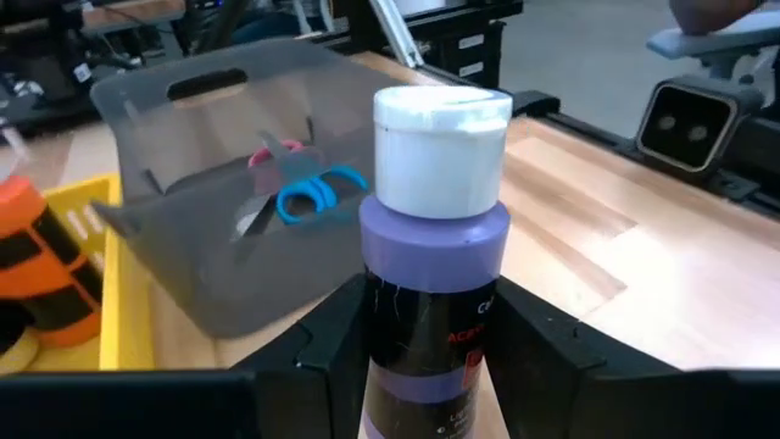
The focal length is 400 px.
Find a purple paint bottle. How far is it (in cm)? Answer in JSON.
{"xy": [434, 217], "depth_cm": 7.7}
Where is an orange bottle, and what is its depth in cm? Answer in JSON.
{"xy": [50, 276], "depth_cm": 16.3}
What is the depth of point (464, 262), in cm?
7.7
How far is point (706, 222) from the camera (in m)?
0.211
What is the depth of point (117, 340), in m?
0.108
